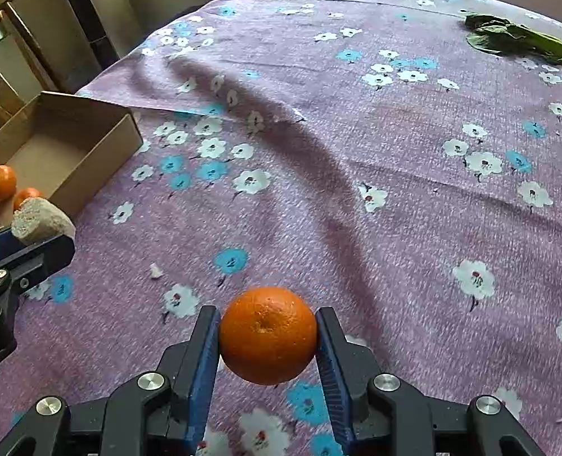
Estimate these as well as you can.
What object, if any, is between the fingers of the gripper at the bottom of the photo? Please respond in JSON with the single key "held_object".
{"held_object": "orange"}

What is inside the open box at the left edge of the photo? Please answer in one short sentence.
Round, orange-coloured items are inside the box.

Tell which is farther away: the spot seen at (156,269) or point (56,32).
point (56,32)

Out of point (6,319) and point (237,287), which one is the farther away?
point (237,287)

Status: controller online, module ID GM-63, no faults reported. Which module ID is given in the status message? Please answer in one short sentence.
The module ID is GM-63.

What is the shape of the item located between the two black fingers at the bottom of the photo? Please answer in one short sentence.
The item is round, like a ball.

